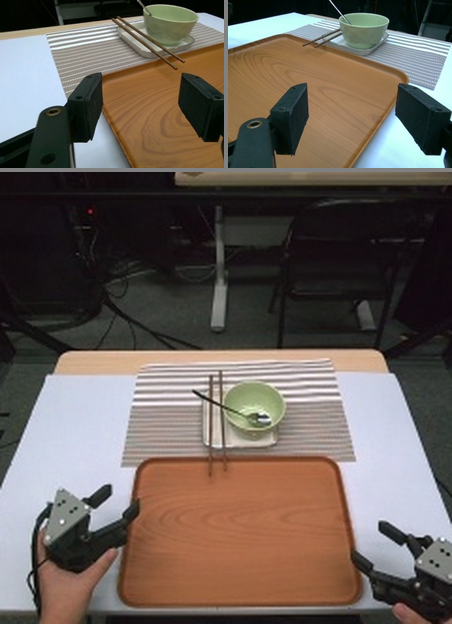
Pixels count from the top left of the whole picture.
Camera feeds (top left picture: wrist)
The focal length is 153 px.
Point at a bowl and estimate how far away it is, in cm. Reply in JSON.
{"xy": [171, 22], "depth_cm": 29.2}
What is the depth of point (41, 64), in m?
0.27
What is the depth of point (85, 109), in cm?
7.4
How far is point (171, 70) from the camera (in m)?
0.27
